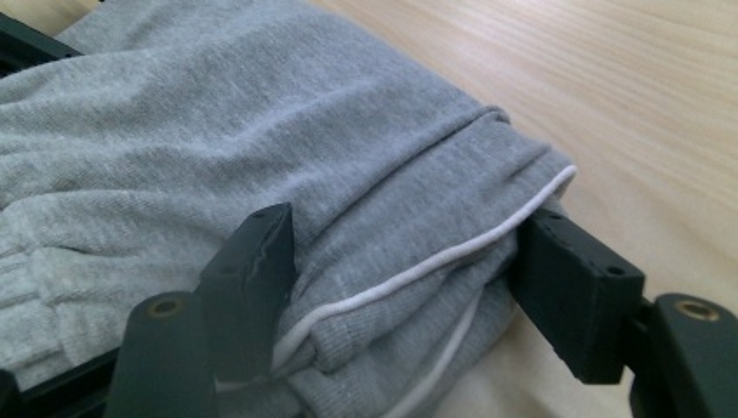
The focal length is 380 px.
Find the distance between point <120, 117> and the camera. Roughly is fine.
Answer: about 13 cm
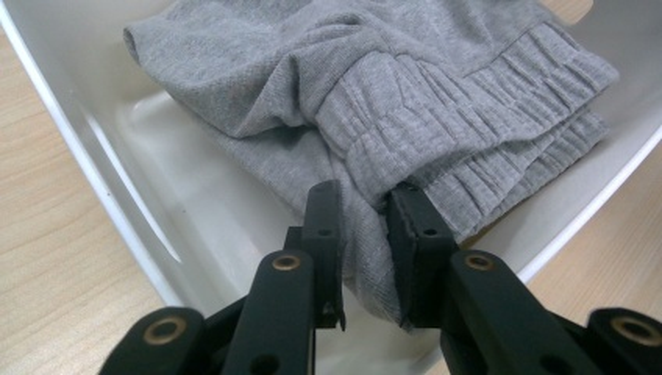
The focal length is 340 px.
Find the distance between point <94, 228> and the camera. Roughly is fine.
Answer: about 17 cm
